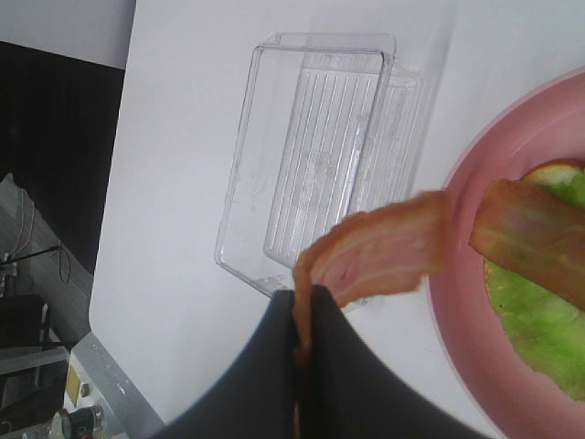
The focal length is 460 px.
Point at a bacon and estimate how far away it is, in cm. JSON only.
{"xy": [528, 232], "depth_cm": 23.3}
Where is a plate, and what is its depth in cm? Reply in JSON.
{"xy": [541, 128], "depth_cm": 25.2}
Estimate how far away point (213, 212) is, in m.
0.48
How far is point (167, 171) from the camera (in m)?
0.55
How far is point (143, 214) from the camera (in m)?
0.59
